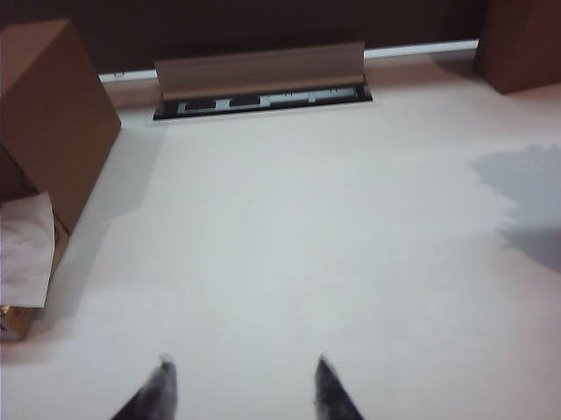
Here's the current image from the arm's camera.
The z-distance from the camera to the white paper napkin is 17.3 inches.
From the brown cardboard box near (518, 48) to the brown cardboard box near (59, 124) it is 25.7 inches.
